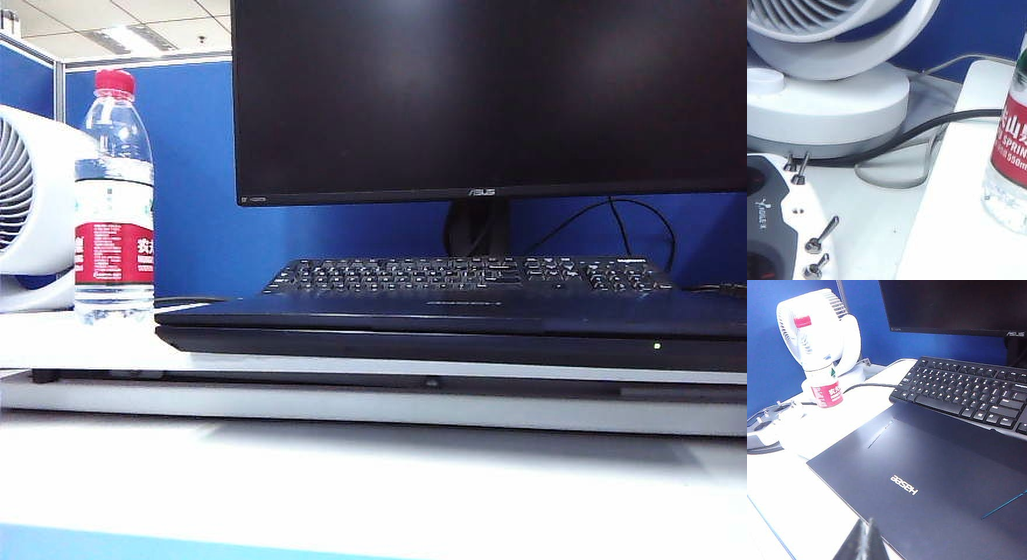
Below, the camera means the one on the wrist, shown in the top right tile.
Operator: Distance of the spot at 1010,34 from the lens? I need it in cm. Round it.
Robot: roughly 58 centimeters
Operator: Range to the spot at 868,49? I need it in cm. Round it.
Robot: roughly 41 centimeters
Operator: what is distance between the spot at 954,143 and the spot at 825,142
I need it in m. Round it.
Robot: roughly 0.12 meters
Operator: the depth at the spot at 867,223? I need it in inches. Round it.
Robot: roughly 14 inches
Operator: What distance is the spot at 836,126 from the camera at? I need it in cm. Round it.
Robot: roughly 40 centimeters
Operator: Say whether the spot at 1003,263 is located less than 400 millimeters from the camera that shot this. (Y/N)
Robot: Y
